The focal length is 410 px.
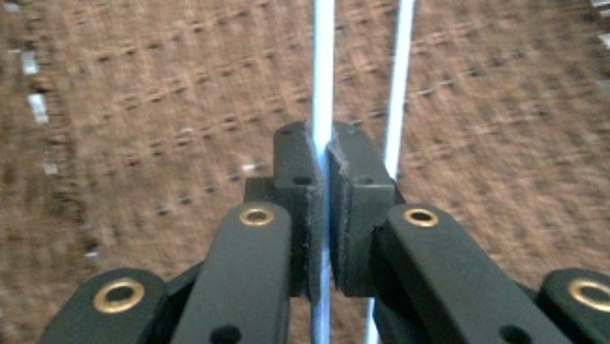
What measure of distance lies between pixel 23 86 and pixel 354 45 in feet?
0.47

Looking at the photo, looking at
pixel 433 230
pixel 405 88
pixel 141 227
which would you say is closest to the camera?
pixel 433 230

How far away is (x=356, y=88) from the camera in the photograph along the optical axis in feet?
0.60

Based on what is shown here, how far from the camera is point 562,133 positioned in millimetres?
183

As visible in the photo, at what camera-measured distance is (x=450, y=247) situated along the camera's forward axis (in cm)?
7.1

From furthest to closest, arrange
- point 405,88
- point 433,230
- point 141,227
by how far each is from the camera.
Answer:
1. point 405,88
2. point 141,227
3. point 433,230

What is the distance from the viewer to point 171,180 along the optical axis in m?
0.17

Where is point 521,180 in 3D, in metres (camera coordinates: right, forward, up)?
(0.092, 0.176, -0.004)

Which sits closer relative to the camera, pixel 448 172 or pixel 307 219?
pixel 307 219

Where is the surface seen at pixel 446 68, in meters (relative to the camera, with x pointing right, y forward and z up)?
(0.064, 0.189, 0.047)

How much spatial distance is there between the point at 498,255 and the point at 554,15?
11.7 centimetres

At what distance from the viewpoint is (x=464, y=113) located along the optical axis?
0.18 meters

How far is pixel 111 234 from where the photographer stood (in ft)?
0.54

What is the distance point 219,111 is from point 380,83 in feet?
0.24

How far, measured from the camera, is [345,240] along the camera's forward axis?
0.09m

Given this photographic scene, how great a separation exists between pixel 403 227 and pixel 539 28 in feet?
0.55

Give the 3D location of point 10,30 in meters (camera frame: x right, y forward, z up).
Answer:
(-0.125, 0.169, 0.060)

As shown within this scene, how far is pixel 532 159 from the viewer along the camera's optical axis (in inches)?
7.05

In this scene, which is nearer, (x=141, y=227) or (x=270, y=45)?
(x=141, y=227)

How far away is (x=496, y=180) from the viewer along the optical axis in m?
0.18

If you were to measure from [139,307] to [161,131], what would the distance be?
0.423ft

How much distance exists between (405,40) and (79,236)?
164 millimetres
